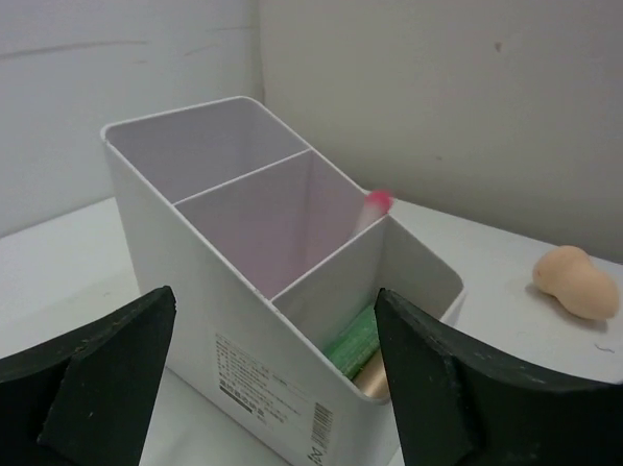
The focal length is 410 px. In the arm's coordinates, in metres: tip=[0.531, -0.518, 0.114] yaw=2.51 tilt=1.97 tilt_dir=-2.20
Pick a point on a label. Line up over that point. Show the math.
Label: at (300, 419)
Where the gripper would land: (276, 363)
Offset right in the picture ~ 0.009 m
Offset up in the picture ~ -0.011 m
Picture right, in the arm's axes = (cos(yaw), sin(yaw)) = (cos(2.51), sin(2.51)) = (-0.807, 0.590)
Picture up, in the arm's axes = (-sin(yaw), cos(yaw)) = (-0.590, -0.807)
Move = offset right * picture right + offset up * picture up = 0.009 * (-0.807, 0.590) + (-0.011) * (-0.590, -0.807) = (-0.001, 0.014) m
Goal = tip + move = (0.531, -0.518) + (-0.001, 0.014) = (0.530, -0.504) m
Length of the move = sqrt((-0.001)**2 + 0.014**2) = 0.014 m
Already lined up (within 0.02 m)? 0.014 < 0.02, so yes
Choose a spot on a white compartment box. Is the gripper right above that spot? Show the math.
White compartment box: at (239, 216)
Where the gripper would land: (276, 363)
Offset right in the picture ~ -0.017 m
Offset up in the picture ~ 0.054 m
Picture right, in the arm's axes = (cos(yaw), sin(yaw)) = (cos(2.51), sin(2.51)) = (-0.807, 0.590)
Picture up, in the arm's axes = (-sin(yaw), cos(yaw)) = (-0.590, -0.807)
Move = offset right * picture right + offset up * picture up = -0.017 * (-0.807, 0.590) + 0.054 * (-0.590, -0.807) = (-0.018, -0.054) m
Goal = tip + move = (0.531, -0.518) + (-0.018, -0.054) = (0.513, -0.572) m
Length of the move = sqrt((-0.018)**2 + (-0.054)**2) = 0.057 m
Lined up (within 0.02 m)? 0.057 >= 0.02, so no
